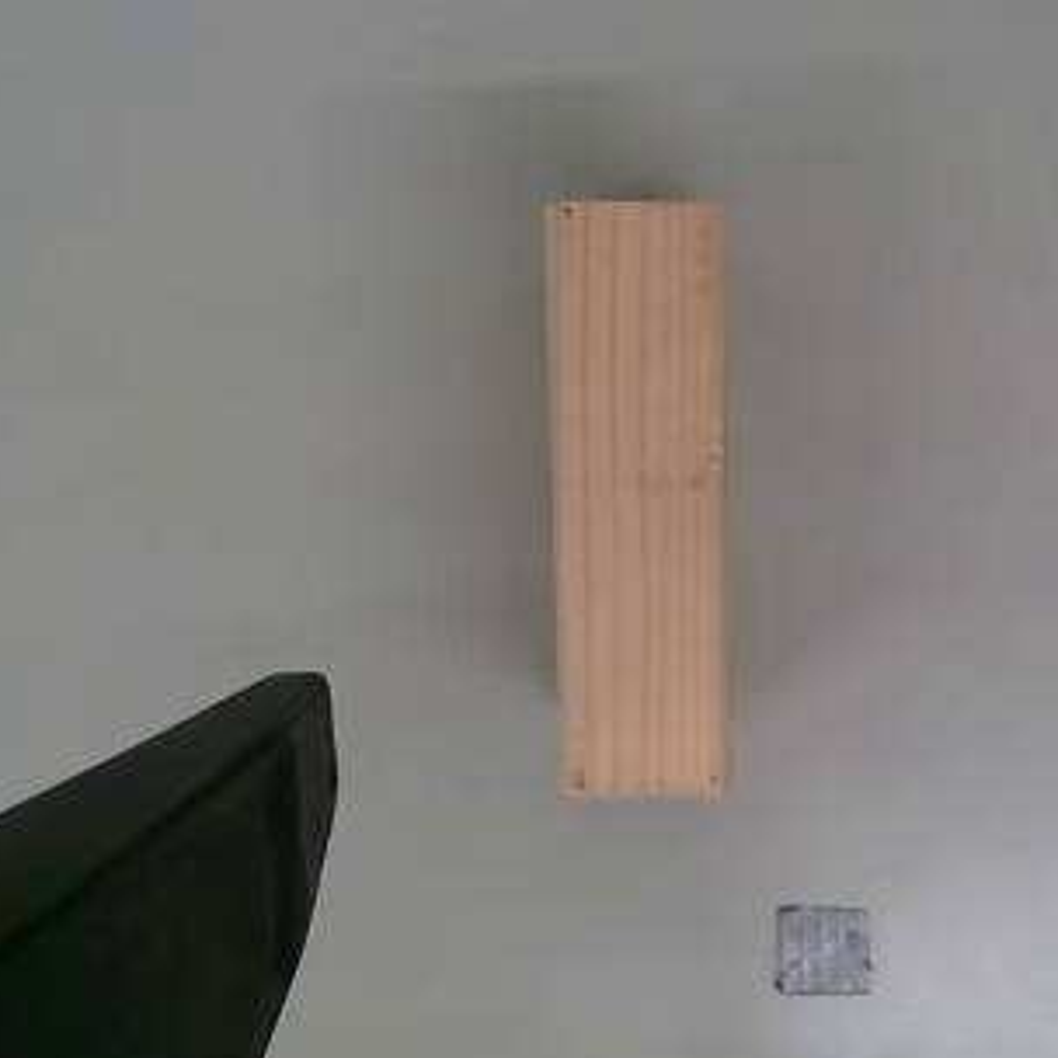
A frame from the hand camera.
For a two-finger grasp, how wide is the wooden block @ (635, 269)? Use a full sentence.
The estimated width of the wooden block @ (635, 269) is 3.4 centimeters.
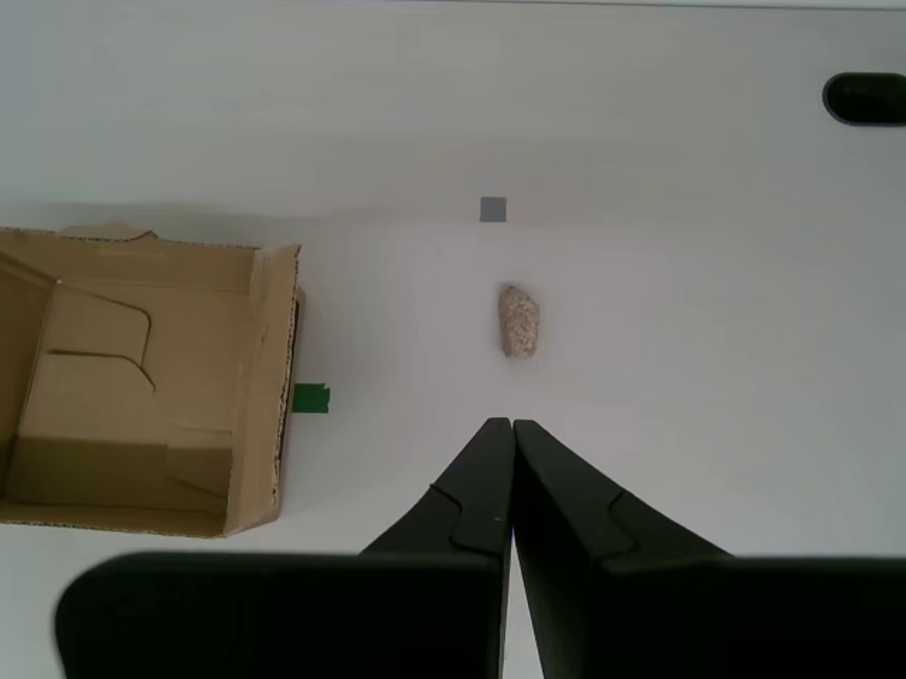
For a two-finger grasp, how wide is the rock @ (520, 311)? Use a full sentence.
The estimated width of the rock @ (520, 311) is 3.3 centimeters.
